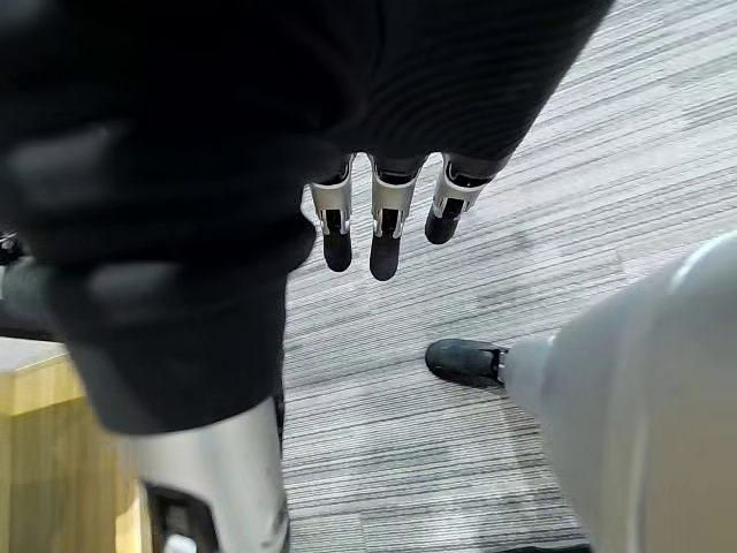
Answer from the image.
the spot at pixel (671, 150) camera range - 517 mm
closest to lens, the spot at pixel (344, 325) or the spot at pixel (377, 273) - The spot at pixel (377, 273)
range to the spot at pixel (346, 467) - 585 mm
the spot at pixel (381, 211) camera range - 147 mm
